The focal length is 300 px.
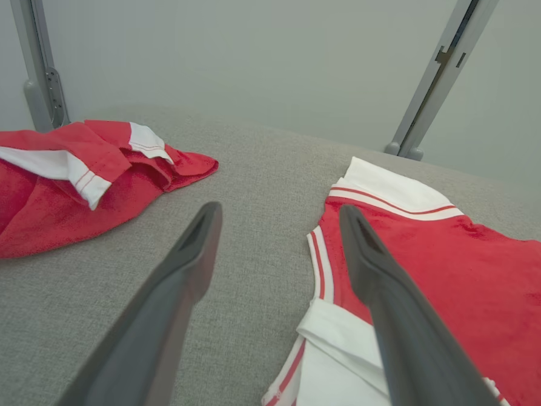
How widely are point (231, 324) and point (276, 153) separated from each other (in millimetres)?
243

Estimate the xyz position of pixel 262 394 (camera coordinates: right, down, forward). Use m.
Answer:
(-0.005, 0.120, 0.184)

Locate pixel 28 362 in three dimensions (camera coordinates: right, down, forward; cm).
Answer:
(-14.6, 9.7, 17.3)

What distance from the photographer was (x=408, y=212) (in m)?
0.33

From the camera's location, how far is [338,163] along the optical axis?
40.5 centimetres

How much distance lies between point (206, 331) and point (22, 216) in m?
0.15

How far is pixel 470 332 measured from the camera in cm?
23.0

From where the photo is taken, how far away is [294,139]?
1.452 ft

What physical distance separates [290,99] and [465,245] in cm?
60.3

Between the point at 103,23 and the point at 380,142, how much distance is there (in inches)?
31.27

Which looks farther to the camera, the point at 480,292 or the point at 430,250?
the point at 430,250

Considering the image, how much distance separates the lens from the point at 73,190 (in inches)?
8.65

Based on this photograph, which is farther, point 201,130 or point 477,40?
point 477,40

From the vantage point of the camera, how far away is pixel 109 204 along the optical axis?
240 millimetres

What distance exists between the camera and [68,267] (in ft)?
0.72

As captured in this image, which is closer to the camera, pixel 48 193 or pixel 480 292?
pixel 48 193

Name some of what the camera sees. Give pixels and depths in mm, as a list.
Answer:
- garment (519, 304): 257 mm

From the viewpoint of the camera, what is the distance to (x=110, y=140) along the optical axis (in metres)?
0.26
